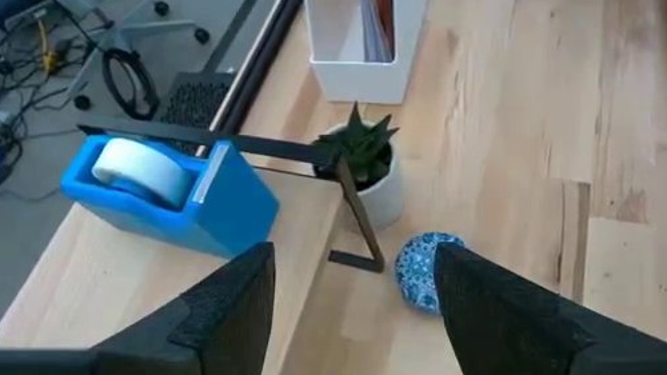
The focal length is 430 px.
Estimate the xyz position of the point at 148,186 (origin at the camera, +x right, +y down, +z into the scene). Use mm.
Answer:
(-99, -1, 228)

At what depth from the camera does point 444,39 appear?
498mm

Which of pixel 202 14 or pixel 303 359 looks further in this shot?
pixel 202 14

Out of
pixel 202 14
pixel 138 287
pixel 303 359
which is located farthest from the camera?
pixel 202 14

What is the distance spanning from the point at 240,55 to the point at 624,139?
66.74 inches

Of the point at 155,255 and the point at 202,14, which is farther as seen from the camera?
the point at 202,14

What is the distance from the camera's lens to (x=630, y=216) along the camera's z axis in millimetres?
355

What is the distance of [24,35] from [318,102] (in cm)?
271.4

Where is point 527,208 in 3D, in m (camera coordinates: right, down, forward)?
(0.168, 0.018, 0.378)

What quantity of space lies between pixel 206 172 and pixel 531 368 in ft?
0.543

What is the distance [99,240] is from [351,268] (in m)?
0.206

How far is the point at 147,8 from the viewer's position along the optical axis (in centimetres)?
214.0

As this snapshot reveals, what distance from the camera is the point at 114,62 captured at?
65.52 inches

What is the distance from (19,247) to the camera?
1629 mm

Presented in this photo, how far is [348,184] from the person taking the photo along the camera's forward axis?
10.09 inches

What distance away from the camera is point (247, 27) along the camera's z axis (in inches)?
76.56

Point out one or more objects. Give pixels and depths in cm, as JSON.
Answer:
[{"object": "blue patterned bowl", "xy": [420, 270], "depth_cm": 33.1}, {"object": "potted plant", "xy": [363, 170], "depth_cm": 34.1}]

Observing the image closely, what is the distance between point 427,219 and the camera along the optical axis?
0.395m
